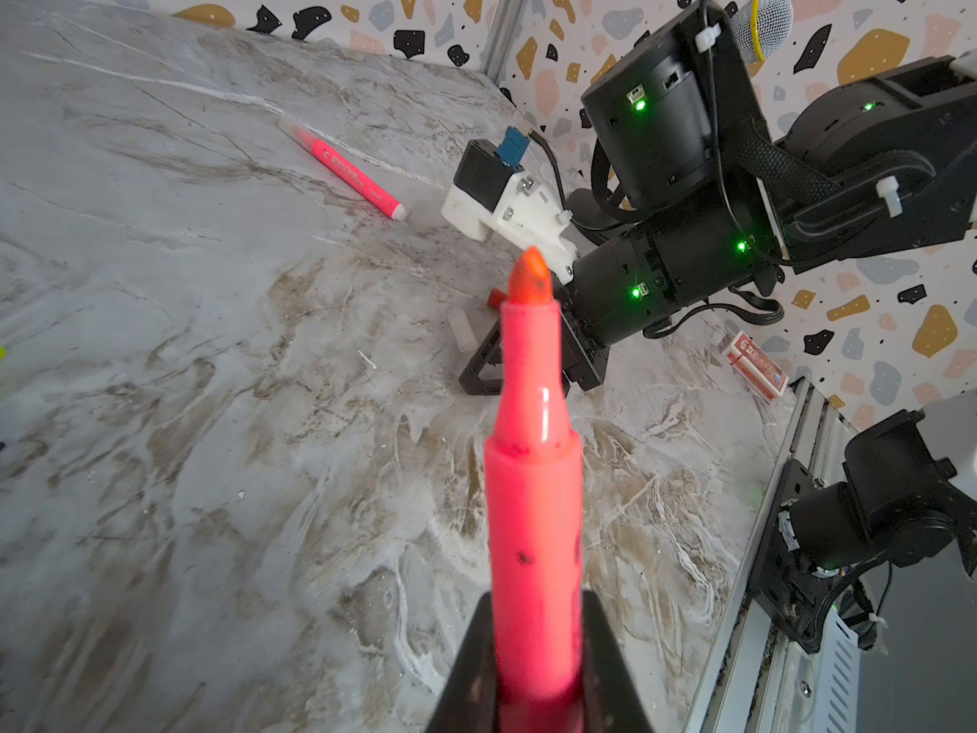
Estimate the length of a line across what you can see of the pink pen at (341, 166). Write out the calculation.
Physical size ~ 14.3 cm
Edges: (281, 117), (404, 218)
Apparent size = sqrt((404 - 281)**2 + (218 - 117)**2) = 159 px
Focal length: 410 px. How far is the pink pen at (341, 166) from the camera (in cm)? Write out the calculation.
Distance = focal length * physical size / apparent size = 410 * 14.3 / 159 = 36.9 cm
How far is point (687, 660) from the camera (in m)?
0.285
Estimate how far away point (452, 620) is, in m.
0.230
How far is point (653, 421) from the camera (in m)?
0.409
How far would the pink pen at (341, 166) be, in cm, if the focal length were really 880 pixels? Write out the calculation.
Distance = focal length * physical size / apparent size = 880 * 14.3 / 159 = 79.1 cm
